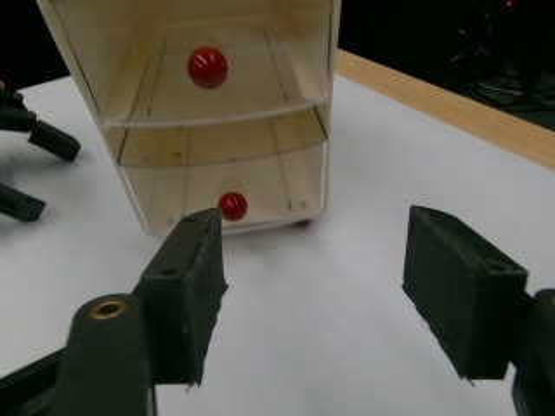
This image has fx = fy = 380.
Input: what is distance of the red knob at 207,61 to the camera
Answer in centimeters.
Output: 15.8 centimeters.
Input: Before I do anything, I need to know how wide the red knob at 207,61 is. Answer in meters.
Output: 0.016 meters.
